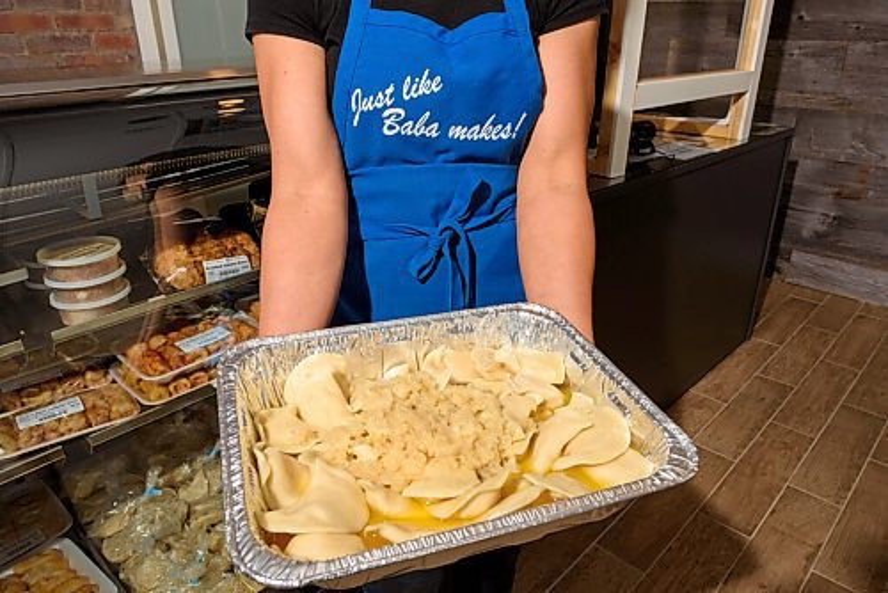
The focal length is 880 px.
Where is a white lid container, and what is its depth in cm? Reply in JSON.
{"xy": [79, 251], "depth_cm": 124.4}
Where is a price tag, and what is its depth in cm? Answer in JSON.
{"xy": [50, 412], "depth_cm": 125.7}
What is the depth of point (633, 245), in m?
1.81
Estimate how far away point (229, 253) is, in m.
1.36
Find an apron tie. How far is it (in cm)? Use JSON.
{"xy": [455, 242], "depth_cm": 111.0}
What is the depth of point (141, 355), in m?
1.35
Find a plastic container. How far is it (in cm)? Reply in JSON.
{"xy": [80, 258], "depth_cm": 122.0}
